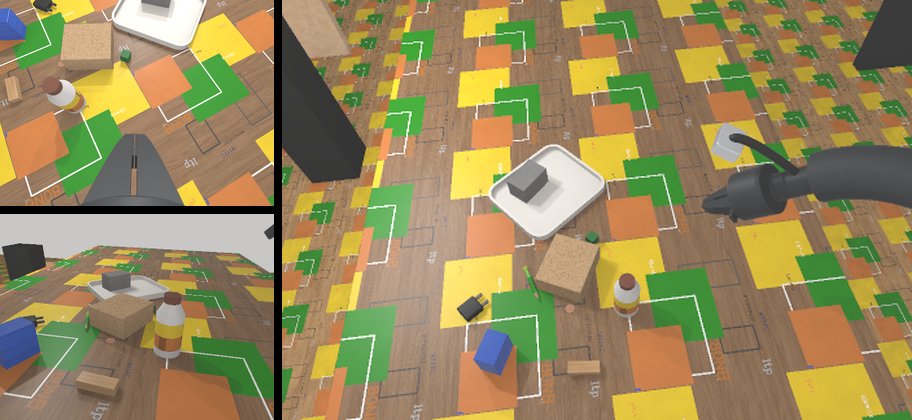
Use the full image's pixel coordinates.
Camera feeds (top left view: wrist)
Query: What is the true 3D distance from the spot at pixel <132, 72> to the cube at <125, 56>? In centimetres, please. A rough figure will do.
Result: 4 cm.
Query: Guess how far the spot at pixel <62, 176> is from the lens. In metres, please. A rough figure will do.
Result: 0.33 m.
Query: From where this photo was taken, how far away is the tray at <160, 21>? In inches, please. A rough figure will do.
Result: 17 in.
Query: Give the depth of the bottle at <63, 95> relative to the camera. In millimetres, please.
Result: 284 mm.
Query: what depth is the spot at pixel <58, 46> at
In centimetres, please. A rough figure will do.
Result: 42 cm.
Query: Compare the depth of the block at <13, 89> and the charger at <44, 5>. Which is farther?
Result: The charger.
